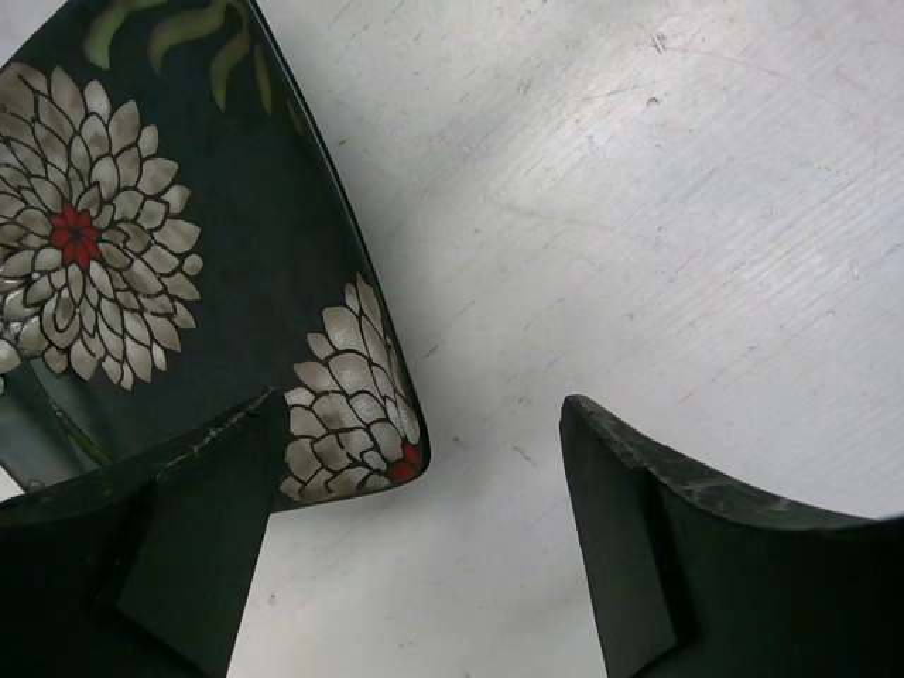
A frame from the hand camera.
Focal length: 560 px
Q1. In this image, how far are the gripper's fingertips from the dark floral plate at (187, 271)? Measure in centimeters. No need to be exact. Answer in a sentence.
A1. The dark floral plate lies roughly 13 cm from the fingertips.

